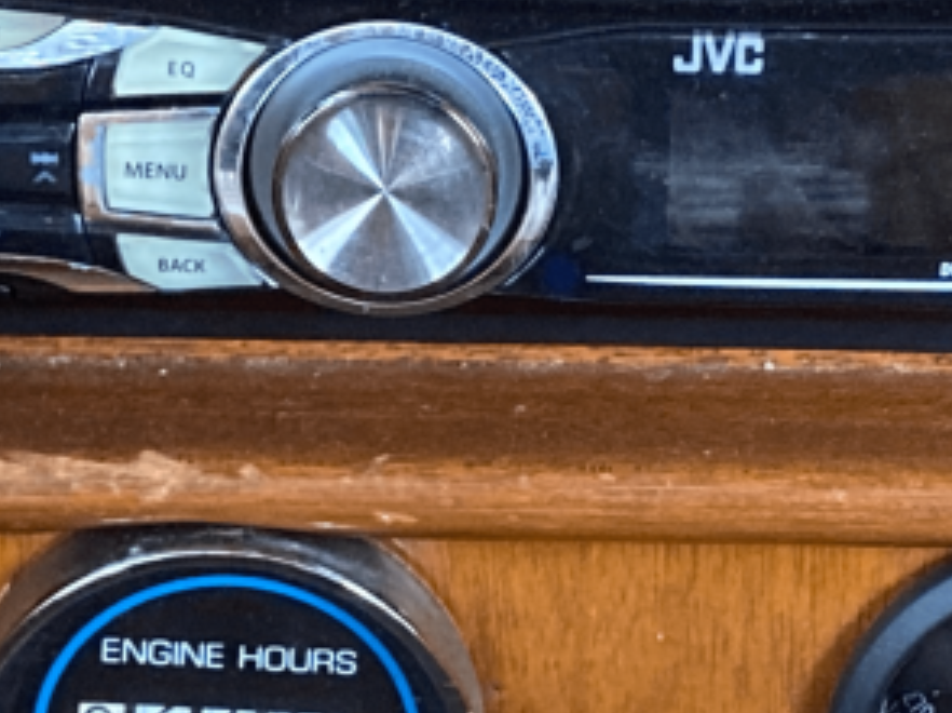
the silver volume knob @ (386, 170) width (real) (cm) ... 3.7
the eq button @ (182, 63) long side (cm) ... 1.6
